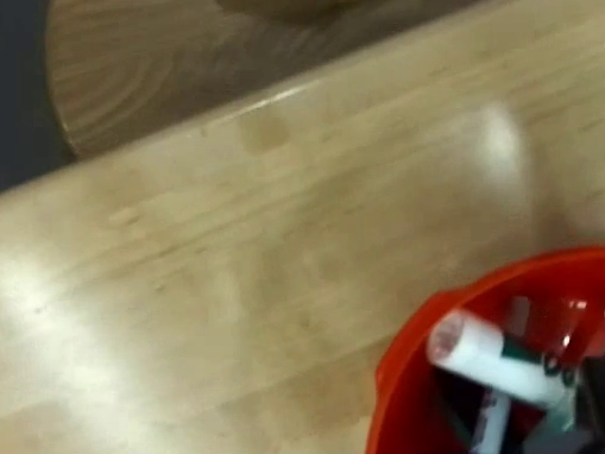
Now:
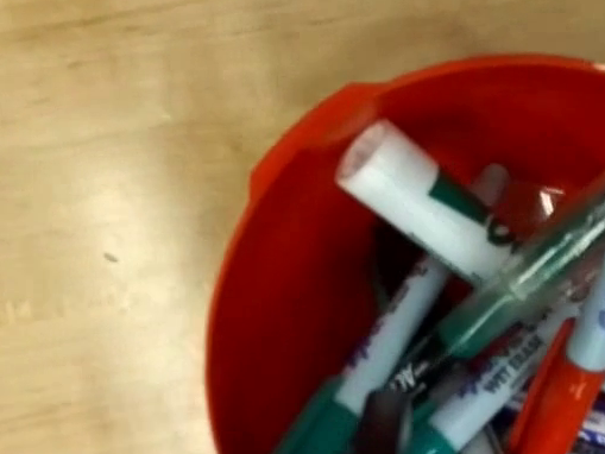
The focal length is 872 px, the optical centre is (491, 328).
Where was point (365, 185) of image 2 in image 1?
[456, 360]
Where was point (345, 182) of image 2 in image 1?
[441, 360]
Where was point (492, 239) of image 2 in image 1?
[547, 373]
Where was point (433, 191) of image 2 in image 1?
[503, 352]
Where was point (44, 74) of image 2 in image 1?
[127, 303]
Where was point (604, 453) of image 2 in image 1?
out of view
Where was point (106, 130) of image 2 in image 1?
[188, 335]
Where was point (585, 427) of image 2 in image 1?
out of view
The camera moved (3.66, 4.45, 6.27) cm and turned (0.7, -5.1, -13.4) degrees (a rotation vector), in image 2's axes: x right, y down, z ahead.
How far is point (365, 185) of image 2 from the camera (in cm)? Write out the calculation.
Match in image 1: (456, 360)
Lens distortion: small
With the camera's turn undone = (456, 360) rotated by (-0.7, 5.1, 13.4) degrees = (525, 371)
Disparity in y = 371 - 185 = 186 px
Pixels from centre = 371 - 328 = 43 px
Depth = (focal length * move down - pixels from centre * move ahead) / disparity = (872 * 4.45 - 43 * 6.27) / 186 = (3880.4 - 269.61) / 186 = 3610.79 / 186 = 19.4 cm
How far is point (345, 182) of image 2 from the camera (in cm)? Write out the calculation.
Match in image 1: (441, 360)
Lens distortion: small
With the camera's turn undone = (441, 360) rotated by (-0.7, 5.1, 13.4) degrees = (511, 367)
Disparity in y = 367 - 182 = 185 px
Pixels from centre = 367 - 328 = 39 px
Depth = (focal length * move down - pixels from centre * move ahead) / disparity = (872 * 4.45 - 39 * 6.27) / 185 = (3880.4 - 244.53) / 185 = 3635.87 / 185 = 19.7 cm
